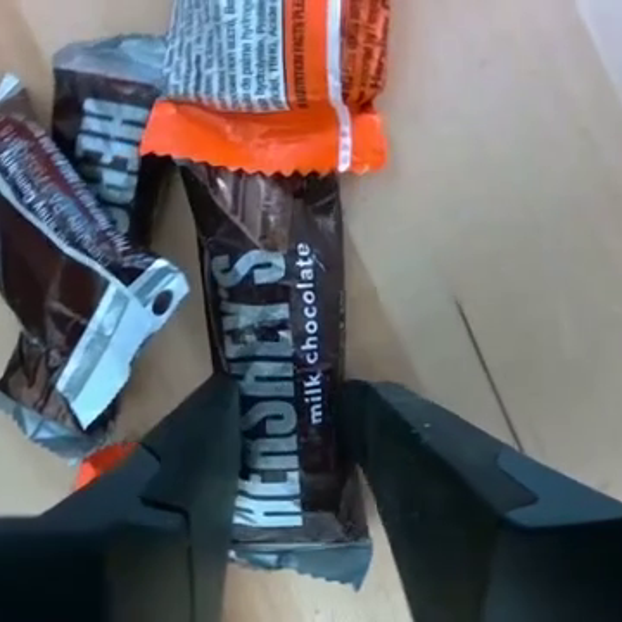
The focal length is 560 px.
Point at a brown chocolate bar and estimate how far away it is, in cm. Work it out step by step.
Position in the image: (268, 218)
Opposite edges: (260, 175), (293, 568)
Span in the image = √((293 - 260)² + (568 - 175)²) = 394 px
True span ≈ 6.9 cm
Distance = focal length · true span / span in the image = 560 · 6.9 / 394 = 9.8 cm
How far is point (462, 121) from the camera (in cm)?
9.3
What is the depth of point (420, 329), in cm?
10.0
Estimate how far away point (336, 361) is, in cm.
9.7
